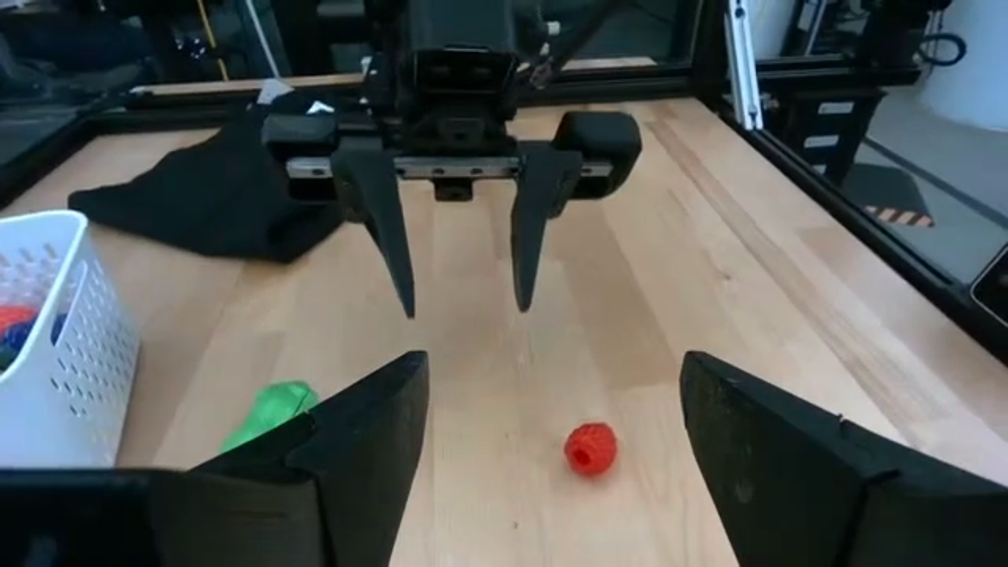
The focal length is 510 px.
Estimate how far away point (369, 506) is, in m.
0.077
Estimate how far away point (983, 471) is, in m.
0.240
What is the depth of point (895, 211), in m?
1.994
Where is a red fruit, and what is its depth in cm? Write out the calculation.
Location: (589, 448)
Edges: (568, 457), (616, 441)
Span in pixels = √((616 - 568)² + (457 - 441)²) = 51 px
Physical span ≈ 2.3 cm
Depth = focal length × physical span / span in pixels = 510 × 2.3 / 51 = 23.0 cm
